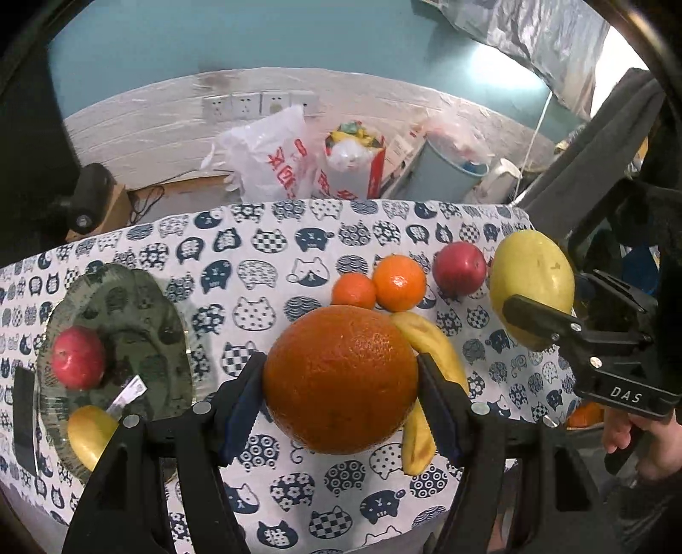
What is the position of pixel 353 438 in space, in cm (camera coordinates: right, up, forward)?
(0.5, -5.6, 8.5)

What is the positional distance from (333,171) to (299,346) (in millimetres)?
631

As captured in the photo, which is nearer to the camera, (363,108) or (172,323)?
(172,323)

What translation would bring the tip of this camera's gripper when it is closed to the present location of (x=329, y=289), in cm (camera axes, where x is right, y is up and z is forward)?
(-1.1, 3.3, 16.2)

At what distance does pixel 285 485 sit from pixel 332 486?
43mm

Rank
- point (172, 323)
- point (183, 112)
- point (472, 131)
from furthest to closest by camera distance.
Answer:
point (472, 131) > point (183, 112) > point (172, 323)

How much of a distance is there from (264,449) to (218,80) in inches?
31.31

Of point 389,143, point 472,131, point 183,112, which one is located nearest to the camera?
point 183,112

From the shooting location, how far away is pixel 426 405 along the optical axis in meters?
0.09

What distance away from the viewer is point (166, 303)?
19.9cm

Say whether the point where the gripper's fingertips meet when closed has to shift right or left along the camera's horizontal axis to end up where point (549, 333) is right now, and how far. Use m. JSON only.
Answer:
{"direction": "right", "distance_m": 0.112}

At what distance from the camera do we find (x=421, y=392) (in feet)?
0.32

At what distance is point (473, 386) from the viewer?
0.28 metres

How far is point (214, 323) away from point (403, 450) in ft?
0.74

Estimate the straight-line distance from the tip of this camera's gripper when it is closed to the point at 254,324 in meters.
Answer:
0.14

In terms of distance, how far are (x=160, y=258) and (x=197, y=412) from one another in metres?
0.26

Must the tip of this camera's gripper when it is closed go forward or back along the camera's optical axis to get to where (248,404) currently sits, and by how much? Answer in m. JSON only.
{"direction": "back", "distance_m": 0.048}

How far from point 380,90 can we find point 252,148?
426 millimetres

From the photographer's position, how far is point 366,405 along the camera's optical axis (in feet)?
0.28

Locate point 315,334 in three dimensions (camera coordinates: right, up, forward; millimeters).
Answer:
(-9, -17, 93)

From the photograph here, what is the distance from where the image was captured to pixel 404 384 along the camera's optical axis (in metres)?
0.09

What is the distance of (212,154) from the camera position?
0.56 m

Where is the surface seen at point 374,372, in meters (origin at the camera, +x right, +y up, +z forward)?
(0.013, -0.030, 0.089)

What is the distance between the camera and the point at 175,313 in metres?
0.20

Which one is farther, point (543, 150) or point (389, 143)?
point (543, 150)

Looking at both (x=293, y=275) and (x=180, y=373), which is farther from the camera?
(x=293, y=275)

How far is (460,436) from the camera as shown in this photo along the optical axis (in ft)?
0.20
